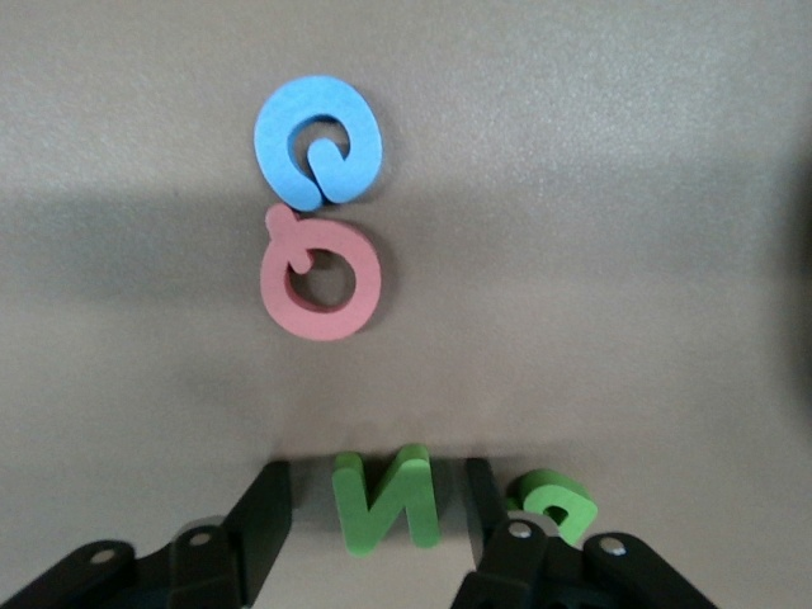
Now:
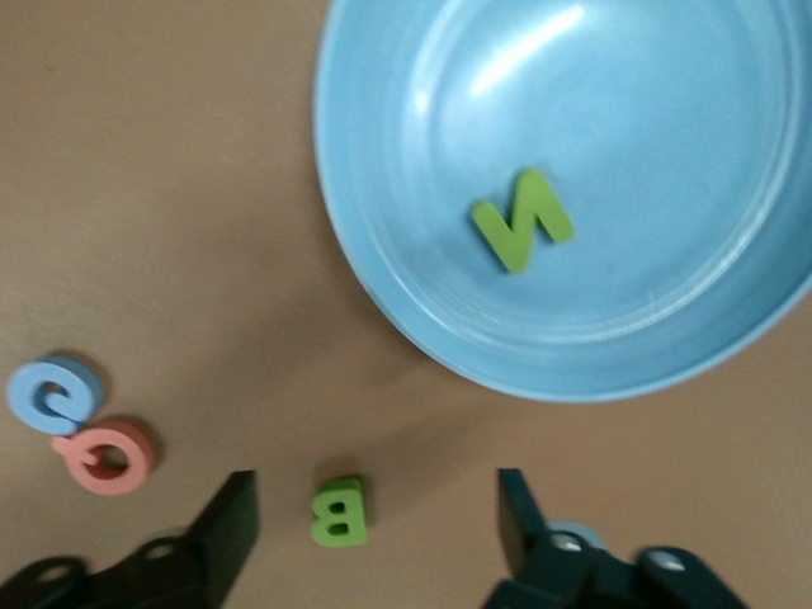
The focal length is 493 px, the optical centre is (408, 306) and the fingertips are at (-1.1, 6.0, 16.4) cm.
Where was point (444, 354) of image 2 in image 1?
out of view
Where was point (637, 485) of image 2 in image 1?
out of view
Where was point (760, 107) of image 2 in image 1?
out of view
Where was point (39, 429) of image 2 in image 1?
[270, 179]
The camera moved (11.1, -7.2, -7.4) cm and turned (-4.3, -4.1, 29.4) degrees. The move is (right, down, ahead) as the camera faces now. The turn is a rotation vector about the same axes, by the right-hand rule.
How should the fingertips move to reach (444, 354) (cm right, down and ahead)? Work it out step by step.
Same point in image 1: out of view, so can't triangulate
Estimated depth: about 18.2 cm
Right of the camera = (x - centre x) * depth / focal length = (444 - 408) * 18.2 / 493 = 1.3 cm
Down from the camera = (y - centre y) * depth / focal length = (354 - 306) * 18.2 / 493 = 1.8 cm
From the fingertips = (right, down, depth) - fingertips = (1.3, 1.8, 18.2) - (-1.1, 6.0, 16.4) = (2.4, -4.2, 1.8) cm
Is that point where the fingertips would close? no
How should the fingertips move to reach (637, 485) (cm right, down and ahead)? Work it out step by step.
Same point in image 1: out of view, so can't triangulate
Estimated depth: about 23.8 cm
Right of the camera: about 11.2 cm
Down from the camera: about 8.7 cm
From the fingertips = (right, down, depth) - fingertips = (11.2, 8.7, 23.8) - (-1.1, 6.0, 16.4) = (12.3, 2.7, 7.4) cm
Is that point where the fingertips would close? no
